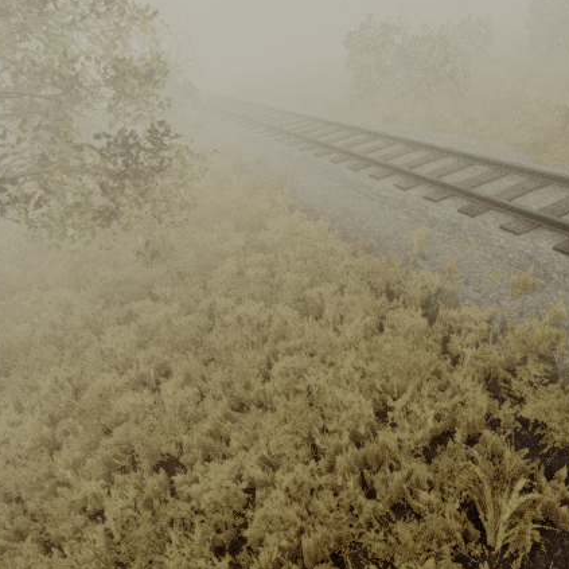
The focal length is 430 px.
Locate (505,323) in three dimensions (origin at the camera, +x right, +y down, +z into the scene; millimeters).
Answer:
(2921, 512, 5397)

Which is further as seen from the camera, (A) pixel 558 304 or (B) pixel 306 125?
(B) pixel 306 125

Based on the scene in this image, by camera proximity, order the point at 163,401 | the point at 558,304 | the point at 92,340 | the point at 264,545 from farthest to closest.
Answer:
the point at 92,340
the point at 163,401
the point at 558,304
the point at 264,545

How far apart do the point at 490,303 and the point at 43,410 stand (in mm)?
6299

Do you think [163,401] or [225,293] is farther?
[225,293]

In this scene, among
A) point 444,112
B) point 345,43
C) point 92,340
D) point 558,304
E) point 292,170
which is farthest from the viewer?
point 345,43

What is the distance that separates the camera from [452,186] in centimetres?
836

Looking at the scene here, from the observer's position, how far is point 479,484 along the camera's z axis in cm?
387

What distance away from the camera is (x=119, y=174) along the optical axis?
8.08 m

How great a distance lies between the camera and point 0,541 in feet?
15.1

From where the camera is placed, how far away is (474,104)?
1563 centimetres

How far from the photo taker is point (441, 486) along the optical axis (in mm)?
4158

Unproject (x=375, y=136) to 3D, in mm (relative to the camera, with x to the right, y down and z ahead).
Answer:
(2860, -4553, 13109)

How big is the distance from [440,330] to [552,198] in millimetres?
3856

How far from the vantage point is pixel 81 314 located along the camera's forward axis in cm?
805

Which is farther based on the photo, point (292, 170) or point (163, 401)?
point (292, 170)

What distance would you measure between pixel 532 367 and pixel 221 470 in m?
3.61

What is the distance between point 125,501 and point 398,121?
14.6m

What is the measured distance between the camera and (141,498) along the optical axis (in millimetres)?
4744

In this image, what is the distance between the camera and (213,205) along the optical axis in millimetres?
11989

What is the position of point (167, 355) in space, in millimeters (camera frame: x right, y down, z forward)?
(-1780, 1110, 6892)

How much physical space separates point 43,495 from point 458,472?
458cm

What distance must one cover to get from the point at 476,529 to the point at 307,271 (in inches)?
182
